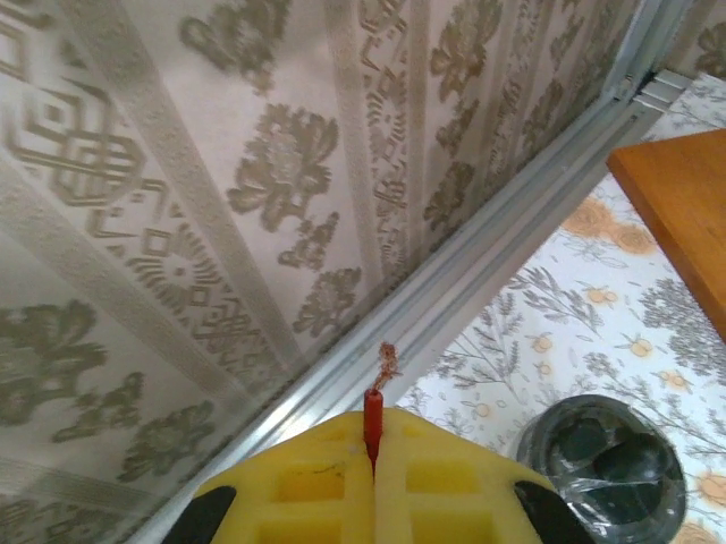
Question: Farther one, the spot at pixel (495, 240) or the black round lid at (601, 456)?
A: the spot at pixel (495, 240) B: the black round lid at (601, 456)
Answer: A

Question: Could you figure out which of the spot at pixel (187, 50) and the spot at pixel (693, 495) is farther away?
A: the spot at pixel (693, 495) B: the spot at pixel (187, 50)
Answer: A

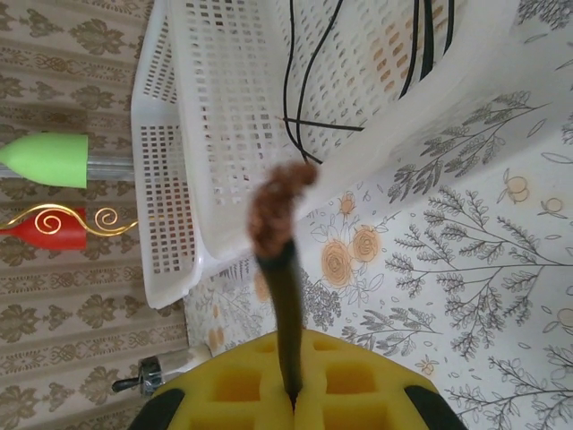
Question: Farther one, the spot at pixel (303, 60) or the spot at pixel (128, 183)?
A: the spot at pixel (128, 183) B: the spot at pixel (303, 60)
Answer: A

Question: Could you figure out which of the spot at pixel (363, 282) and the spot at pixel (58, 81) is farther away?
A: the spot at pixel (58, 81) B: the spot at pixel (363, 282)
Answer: A

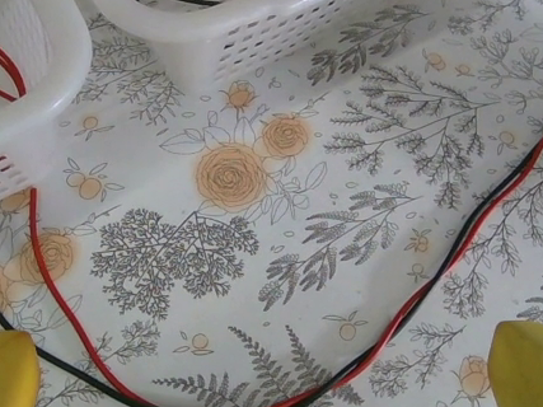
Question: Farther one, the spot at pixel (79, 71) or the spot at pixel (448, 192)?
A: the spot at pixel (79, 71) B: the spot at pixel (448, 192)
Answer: B

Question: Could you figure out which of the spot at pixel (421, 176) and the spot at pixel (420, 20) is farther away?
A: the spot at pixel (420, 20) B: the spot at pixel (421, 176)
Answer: A

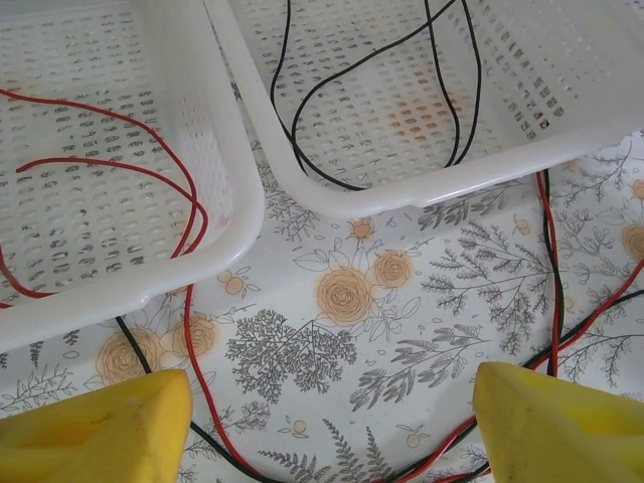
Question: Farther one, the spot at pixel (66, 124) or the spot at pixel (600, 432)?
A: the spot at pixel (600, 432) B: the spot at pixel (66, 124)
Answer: B

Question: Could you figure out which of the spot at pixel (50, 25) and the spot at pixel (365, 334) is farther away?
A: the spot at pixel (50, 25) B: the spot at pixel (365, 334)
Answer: A

